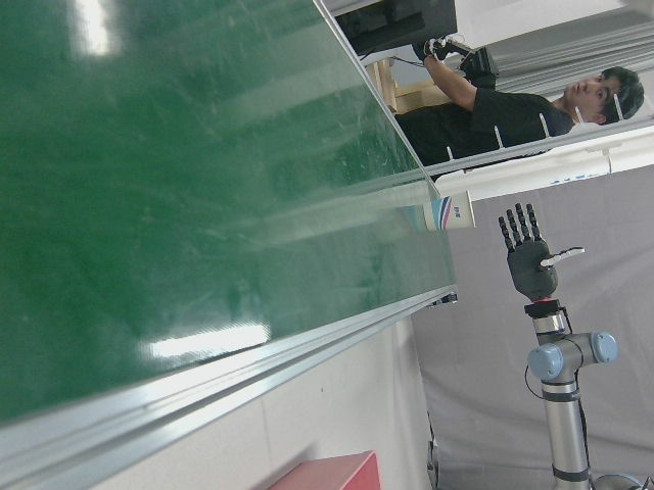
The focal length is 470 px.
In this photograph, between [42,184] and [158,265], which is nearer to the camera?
[42,184]

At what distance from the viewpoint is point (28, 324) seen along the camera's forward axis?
0.098 metres

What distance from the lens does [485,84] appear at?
1.867 m

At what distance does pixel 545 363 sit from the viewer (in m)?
1.062

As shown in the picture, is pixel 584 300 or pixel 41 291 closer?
pixel 41 291

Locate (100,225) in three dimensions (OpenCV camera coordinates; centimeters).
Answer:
(-5.8, -0.5, 11.9)

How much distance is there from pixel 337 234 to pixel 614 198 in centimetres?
146.1

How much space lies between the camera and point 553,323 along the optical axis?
1.190 meters

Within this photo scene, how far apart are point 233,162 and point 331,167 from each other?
14.3 cm

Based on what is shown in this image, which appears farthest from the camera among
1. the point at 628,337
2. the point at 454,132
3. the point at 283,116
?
the point at 454,132

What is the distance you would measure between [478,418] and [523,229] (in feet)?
2.241

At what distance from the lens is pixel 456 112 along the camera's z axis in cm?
179.9

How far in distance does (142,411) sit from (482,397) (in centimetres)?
161.5

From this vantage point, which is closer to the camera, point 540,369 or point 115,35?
point 115,35

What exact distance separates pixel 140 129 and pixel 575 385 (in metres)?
1.183

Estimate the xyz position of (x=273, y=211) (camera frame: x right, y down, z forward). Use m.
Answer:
(-0.025, -0.015, 0.218)

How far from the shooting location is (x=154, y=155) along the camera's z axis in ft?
0.468

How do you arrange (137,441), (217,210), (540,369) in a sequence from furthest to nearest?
(540,369)
(217,210)
(137,441)

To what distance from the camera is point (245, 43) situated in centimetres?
22.4

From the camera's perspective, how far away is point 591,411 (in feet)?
4.785

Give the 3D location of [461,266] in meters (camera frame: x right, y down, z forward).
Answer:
(0.450, 0.075, 1.600)

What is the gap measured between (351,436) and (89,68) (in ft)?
2.767

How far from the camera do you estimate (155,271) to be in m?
0.134
